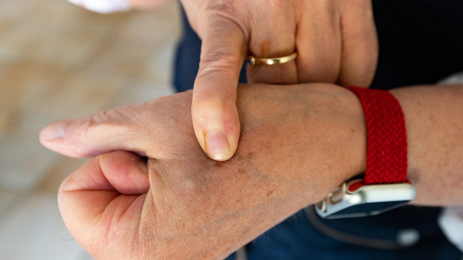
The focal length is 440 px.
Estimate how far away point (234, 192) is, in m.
0.158
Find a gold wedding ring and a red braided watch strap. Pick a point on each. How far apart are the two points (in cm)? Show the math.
Gold wedding ring: at (272, 60), depth ≈ 19.1 cm
Red braided watch strap: at (383, 136), depth ≈ 17.5 cm
Offset across the image ≈ 5.4 cm
Depth offset = 19.1 - 17.5 = 1.6 cm
Distance = sqrt(offset across the image^2 + depth offset^2) = sqrt(5.4^2 + 1.6^2) = 5.6 cm
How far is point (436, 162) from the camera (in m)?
0.185
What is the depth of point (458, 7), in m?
0.217
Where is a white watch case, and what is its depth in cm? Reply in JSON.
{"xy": [364, 199], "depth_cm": 17.1}
